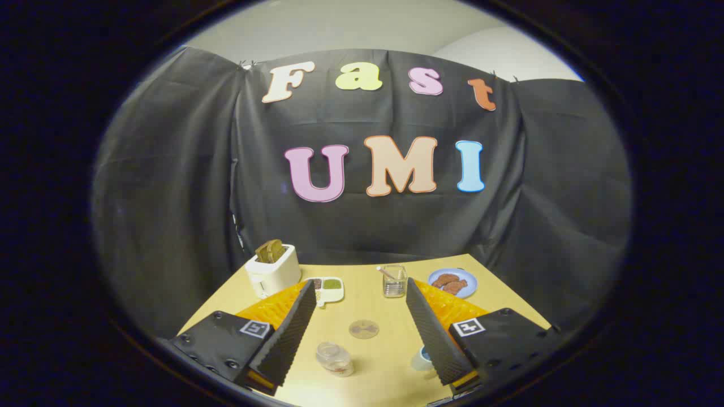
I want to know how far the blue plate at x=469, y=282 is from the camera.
56 centimeters.
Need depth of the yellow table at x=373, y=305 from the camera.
52 centimeters.
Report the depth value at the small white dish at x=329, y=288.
58 centimeters.
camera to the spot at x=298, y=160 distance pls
78 centimeters.
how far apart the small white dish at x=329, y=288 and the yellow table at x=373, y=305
17 centimeters.
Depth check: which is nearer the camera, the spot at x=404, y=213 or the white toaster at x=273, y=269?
The white toaster at x=273, y=269.
